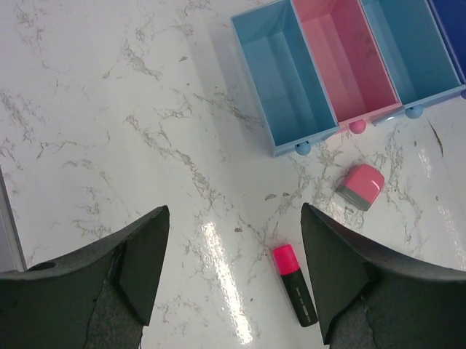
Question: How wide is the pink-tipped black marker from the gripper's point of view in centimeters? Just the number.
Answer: 2.6

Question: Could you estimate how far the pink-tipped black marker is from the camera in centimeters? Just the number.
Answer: 36.4

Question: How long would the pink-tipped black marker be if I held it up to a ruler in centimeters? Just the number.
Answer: 10.6

